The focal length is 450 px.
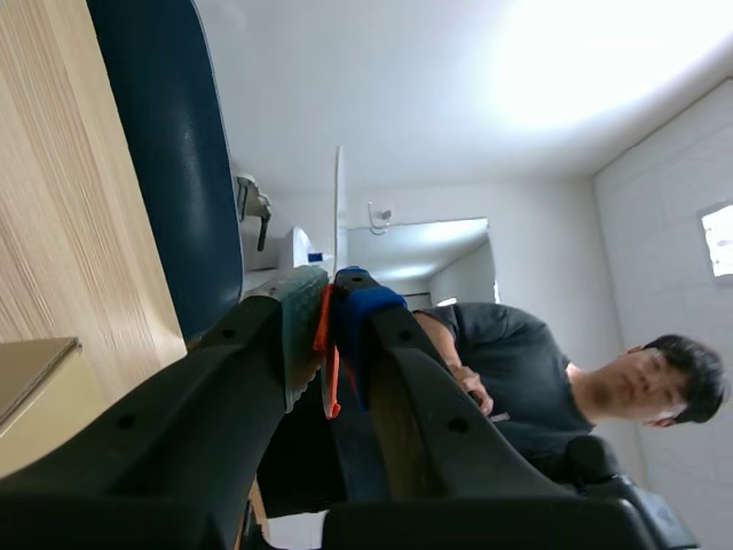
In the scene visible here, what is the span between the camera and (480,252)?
2923 mm

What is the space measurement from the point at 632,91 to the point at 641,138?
0.57m

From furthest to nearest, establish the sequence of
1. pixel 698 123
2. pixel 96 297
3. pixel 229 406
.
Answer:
pixel 698 123 > pixel 96 297 > pixel 229 406

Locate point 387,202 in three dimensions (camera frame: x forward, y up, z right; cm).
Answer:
(278.5, 43.4, 8.8)

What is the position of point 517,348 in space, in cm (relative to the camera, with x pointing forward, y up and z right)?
(113.2, -19.4, 36.3)

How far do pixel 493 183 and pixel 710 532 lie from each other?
2107 millimetres

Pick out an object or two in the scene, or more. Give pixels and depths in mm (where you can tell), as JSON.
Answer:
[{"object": "cardboard box", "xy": [29, 369], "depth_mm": 155}, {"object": "person", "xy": [515, 367], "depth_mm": 1119}, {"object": "disc", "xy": [338, 185]}]

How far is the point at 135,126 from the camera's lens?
0.47 m

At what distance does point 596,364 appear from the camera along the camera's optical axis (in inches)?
104.98

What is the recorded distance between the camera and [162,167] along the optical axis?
0.50 m

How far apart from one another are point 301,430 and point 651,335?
84.08 inches

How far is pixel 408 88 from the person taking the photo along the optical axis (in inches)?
67.09

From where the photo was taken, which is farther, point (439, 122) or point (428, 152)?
point (428, 152)

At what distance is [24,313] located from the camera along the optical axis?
28.4cm

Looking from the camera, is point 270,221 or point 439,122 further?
point 270,221

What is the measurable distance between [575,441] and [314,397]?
598 mm

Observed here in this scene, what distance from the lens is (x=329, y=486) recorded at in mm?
1114

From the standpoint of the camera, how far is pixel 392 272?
3.41 m
